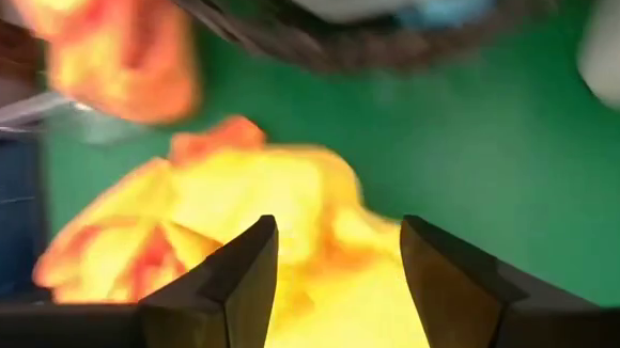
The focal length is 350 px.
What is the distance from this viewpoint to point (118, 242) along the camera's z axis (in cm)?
24.6

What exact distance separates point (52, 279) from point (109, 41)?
18.5 cm

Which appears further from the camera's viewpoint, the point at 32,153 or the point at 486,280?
the point at 32,153

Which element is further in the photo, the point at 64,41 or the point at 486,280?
the point at 64,41

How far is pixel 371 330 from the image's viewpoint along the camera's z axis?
0.526ft

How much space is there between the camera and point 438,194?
9.27 inches

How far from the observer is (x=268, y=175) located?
8.47 inches

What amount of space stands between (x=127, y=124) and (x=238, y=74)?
0.111 meters

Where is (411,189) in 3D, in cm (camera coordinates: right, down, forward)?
(7.0, 1.1, 24.0)

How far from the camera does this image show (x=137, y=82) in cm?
24.1

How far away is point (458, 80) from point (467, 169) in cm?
6.3

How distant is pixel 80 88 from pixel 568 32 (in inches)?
14.31

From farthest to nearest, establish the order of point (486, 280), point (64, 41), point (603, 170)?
point (64, 41)
point (603, 170)
point (486, 280)

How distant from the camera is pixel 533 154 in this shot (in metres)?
0.223

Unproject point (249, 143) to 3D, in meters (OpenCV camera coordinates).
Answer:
(-0.045, -0.023, 0.257)

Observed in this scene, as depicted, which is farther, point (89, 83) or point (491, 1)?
point (89, 83)

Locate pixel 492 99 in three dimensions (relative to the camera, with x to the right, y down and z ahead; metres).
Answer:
(0.124, -0.050, 0.234)

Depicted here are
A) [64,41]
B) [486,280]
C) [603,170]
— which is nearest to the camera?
[486,280]

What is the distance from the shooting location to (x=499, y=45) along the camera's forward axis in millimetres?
236

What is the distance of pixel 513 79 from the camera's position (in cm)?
23.2

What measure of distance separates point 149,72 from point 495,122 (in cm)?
24.1

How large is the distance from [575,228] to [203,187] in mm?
238

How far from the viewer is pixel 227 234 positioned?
0.208 m
